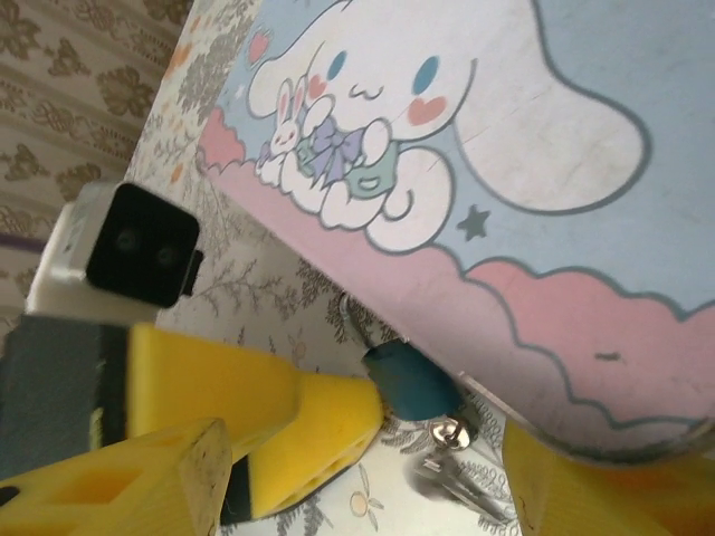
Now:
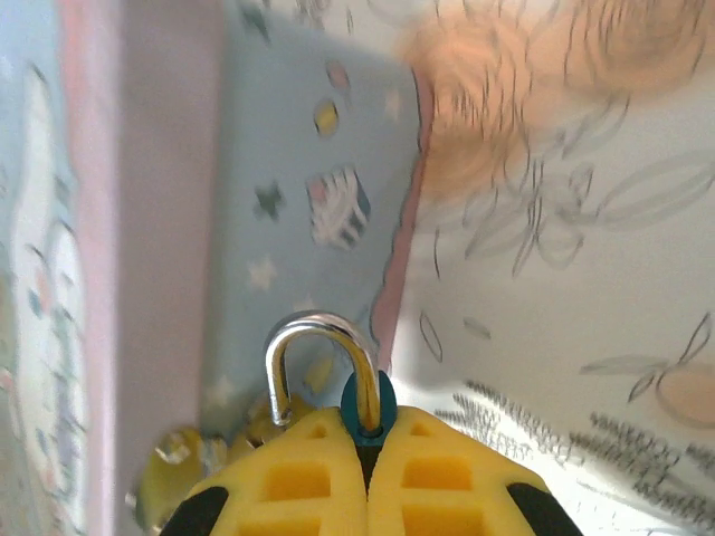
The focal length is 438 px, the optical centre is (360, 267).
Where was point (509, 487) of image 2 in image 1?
on the gripper
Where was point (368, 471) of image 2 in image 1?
on the gripper
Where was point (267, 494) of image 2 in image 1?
on the gripper
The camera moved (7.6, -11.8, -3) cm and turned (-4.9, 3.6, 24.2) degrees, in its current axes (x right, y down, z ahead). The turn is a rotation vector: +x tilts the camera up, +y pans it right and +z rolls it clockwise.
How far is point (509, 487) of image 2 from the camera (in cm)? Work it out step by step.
Same point in image 1: it moves with the camera, so can't triangulate
Depth by eye ≈ 6.1 cm
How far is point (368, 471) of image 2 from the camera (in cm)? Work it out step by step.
Same point in image 1: it moves with the camera, so can't triangulate
Depth by eye ≈ 6.7 cm
